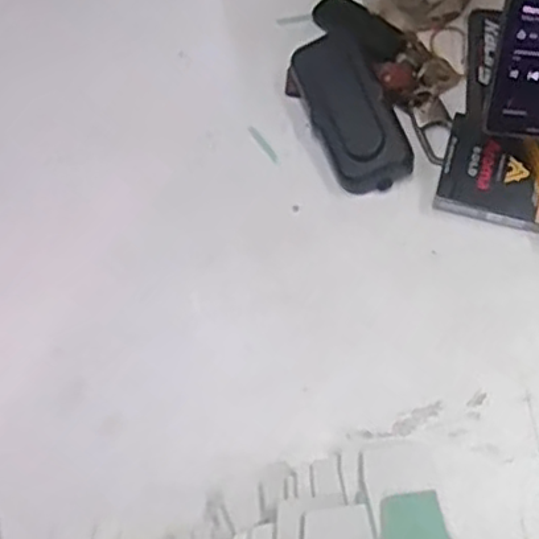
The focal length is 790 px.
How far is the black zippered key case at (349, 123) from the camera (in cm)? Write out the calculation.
Edges: (307, 42), (391, 187)
True size ≈ 10.8 cm
Size in pixels = √((391 − 307)² + (187 − 42)²) = 168 px
Depth = focal length × true size / size in pixels = 790 × 10.8 / 168 = 50.8 cm
